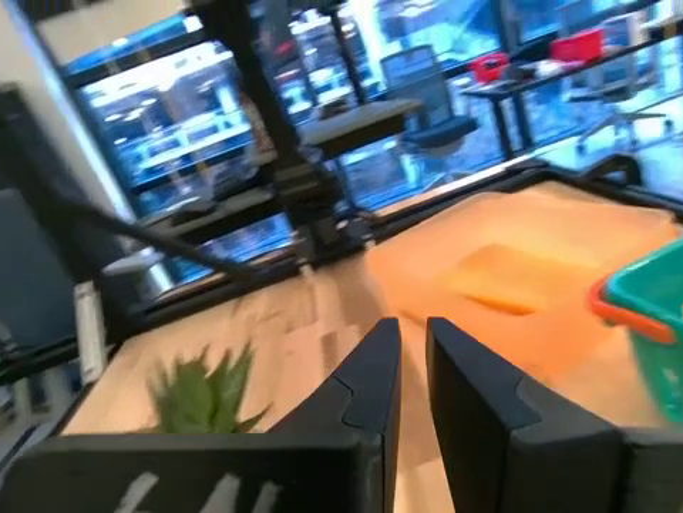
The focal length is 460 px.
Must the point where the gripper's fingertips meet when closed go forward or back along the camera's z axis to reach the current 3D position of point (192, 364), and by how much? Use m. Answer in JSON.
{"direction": "forward", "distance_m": 0.220}

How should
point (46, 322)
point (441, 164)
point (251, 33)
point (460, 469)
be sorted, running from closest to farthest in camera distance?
point (460, 469) → point (251, 33) → point (46, 322) → point (441, 164)

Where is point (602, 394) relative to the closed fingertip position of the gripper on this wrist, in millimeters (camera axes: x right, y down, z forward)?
(165, 78, 201)

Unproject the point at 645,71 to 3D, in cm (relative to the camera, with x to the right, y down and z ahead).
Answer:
(219.1, -133.2, 314.7)

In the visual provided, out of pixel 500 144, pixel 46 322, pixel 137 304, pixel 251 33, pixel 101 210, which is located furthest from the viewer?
pixel 500 144

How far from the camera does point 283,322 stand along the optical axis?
598 millimetres

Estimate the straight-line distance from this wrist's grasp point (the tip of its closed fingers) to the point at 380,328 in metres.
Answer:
0.016

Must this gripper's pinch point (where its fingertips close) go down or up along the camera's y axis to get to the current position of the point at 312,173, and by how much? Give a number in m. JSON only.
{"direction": "up", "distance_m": 0.142}

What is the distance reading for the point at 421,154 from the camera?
133.74 inches

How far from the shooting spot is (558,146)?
142.49 inches

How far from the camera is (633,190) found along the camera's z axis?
0.549m

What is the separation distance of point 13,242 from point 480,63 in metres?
2.412

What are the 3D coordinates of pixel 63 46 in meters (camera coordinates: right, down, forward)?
(-1.872, -1.417, 3.209)

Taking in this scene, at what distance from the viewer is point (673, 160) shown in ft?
8.839

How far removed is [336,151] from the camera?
1.141 m

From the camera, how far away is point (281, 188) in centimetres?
69.6

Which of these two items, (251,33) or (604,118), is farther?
(604,118)

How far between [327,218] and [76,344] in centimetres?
44.7

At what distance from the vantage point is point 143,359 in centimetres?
65.0

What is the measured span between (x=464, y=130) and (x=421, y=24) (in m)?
0.872

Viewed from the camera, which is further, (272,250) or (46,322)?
(46,322)

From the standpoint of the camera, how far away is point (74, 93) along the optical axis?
10.940 feet

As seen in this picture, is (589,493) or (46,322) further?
(46,322)

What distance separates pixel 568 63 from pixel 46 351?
2.466m

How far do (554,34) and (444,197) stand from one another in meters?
3.442

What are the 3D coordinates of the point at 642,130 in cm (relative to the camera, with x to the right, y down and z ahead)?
(225.5, -94.5, 327.7)

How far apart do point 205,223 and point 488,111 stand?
276.5cm
